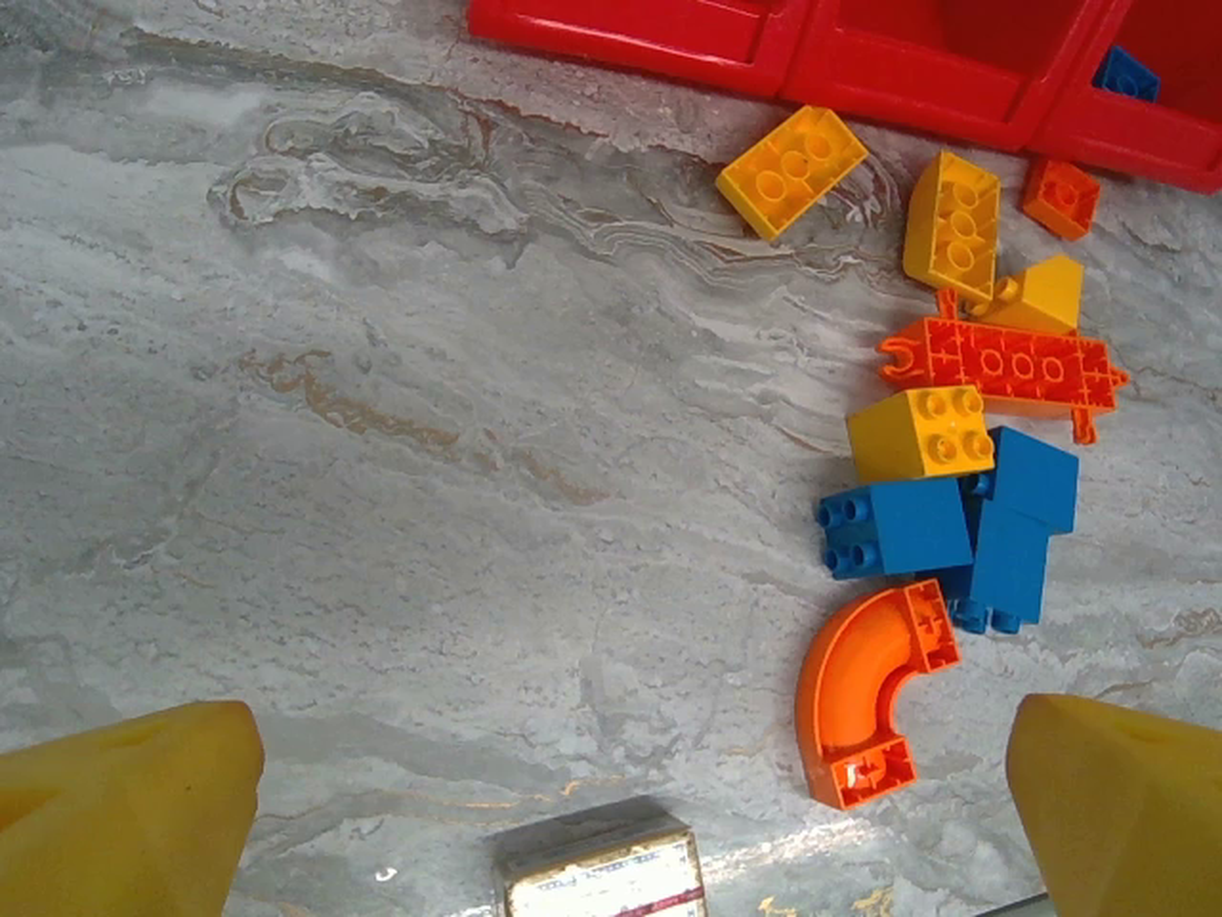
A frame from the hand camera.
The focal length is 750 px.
Quick one: the yellow brick or the small printed card, which is farther out from the camera? Return JSON. Answer: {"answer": "yellow brick"}
Any idea how wide the yellow brick is? I need it in centimeters. Return JSON. Answer: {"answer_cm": 3.2}
Estimate how far the small printed card at x=596, y=870 lies from the long red-orange plate at x=1003, y=365 in the physical scene. I need it in centimeters. Return JSON. Answer: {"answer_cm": 24.3}
Estimate depth: the long red-orange plate. I need it in centimeters. Return JSON. Answer: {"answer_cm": 30.4}
